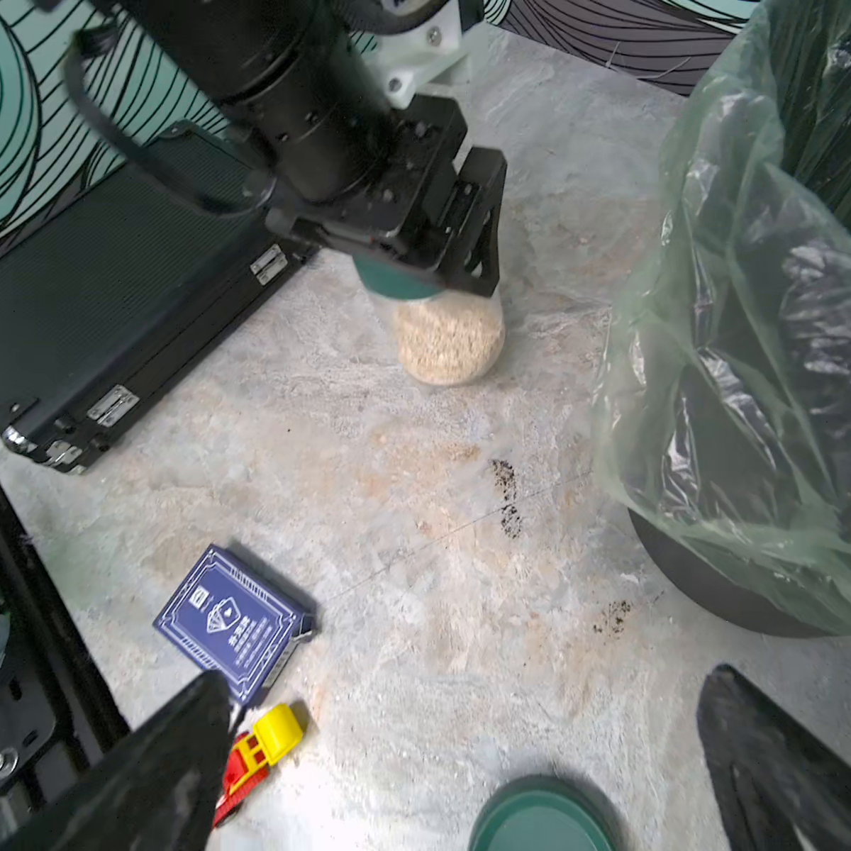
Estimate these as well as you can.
Measure the sideways offset of the liner located at x=794, y=332 from the jaws.
7.9 cm to the right
Measure the sideways offset of the blue card box located at x=234, y=626 from the jaws.
14.6 cm to the left
In the camera's picture, would you move the gripper up or down to point at the liner located at x=794, y=332?
Up
how far in front of the tool tip is the liner located at x=794, y=332, along the approach
4.7 cm
